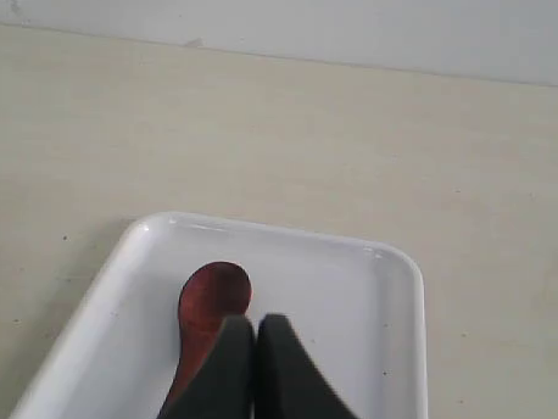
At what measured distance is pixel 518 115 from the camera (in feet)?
2.02

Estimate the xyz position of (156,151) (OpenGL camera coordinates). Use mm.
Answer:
(-106, 50, -515)

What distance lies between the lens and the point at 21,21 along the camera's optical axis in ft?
2.32

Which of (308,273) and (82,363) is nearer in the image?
(82,363)

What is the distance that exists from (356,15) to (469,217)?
296 millimetres

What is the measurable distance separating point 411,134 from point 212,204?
0.717 ft

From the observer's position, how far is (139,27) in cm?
69.5

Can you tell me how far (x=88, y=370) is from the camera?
1.080ft

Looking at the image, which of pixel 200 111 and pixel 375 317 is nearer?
pixel 375 317

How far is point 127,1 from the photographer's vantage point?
67.8cm

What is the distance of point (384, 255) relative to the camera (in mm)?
419

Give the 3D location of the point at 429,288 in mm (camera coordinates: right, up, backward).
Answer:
(100, -52, -404)

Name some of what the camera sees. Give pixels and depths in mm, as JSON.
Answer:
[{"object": "spoon", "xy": [212, 301], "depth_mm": 361}, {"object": "tray", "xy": [363, 306], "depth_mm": 386}]

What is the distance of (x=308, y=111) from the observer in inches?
23.44

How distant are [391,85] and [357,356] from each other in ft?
1.25

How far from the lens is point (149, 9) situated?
68.0 cm

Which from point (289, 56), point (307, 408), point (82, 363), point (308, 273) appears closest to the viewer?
point (307, 408)

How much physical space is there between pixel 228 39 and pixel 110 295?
0.41m
